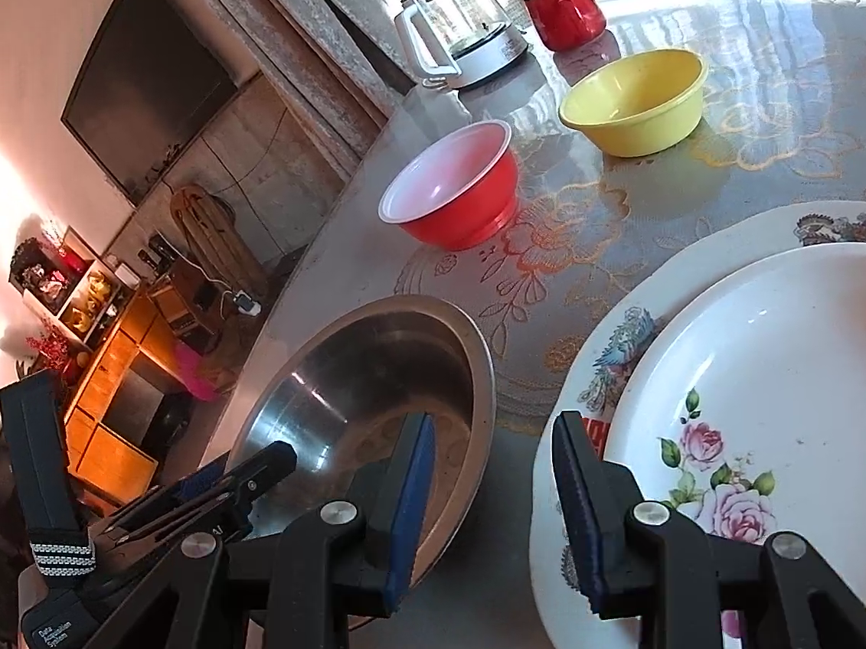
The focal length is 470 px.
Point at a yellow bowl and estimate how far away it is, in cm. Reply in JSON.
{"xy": [655, 86], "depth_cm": 32.8}
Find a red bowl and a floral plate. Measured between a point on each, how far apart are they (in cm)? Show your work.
Red bowl: pixel (452, 220), depth ~ 30.8 cm
Floral plate: pixel (600, 648), depth ~ 10.2 cm
Gap across the image ~ 15.9 cm
Depth gap = 30.8 - 10.2 = 20.6 cm
Total distance = sqrt(gap across the image**2 + depth gap**2) = sqrt(15.9**2 + 20.6**2) = 26.0 cm
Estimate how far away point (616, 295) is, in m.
0.240
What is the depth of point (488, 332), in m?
0.274
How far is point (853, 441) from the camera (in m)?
0.115
